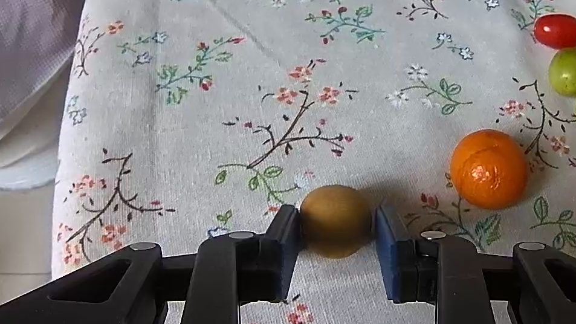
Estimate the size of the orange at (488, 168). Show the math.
Real size ≈ 3.2 cm
Opposite edges: (475, 131), (502, 207)
Size in the image = √((502 - 475)² + (207 - 131)²) = 81 px
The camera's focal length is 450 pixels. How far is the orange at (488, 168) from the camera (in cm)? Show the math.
Distance from the camera = focal length × real size / size in the image = 450 × 3.2 / 81 = 17.8 cm
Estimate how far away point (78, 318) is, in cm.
6.2
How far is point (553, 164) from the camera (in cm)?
19.5
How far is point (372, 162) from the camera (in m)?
0.193
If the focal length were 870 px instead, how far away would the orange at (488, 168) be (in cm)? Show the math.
Distance from the camera = focal length × real size / size in the image = 870 × 3.2 / 81 = 34.4 cm
